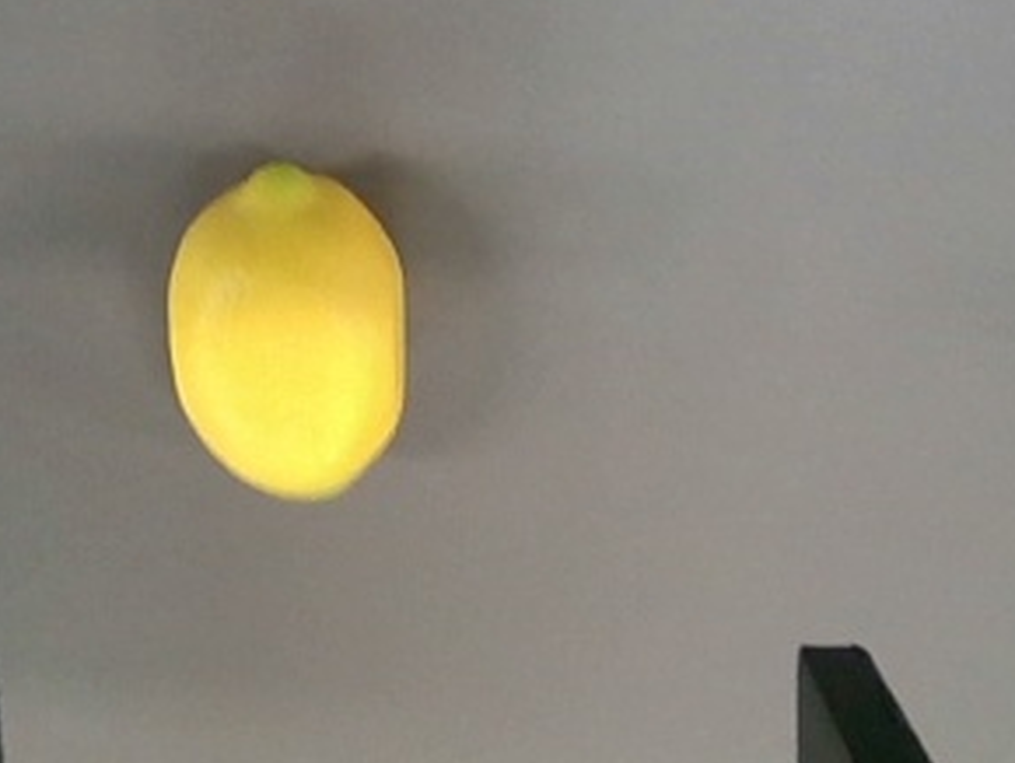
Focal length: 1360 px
**Question:** Not the length, the width: how wide is the lemon at (x=288, y=271)?
**Answer:** 6 cm

**Question:** Give an estimate of the overall length of the lemon at (x=288, y=271).
**Answer:** 9 cm

**Question:** Give me the depth of the lemon at (x=288, y=271).
**Answer:** 33 cm

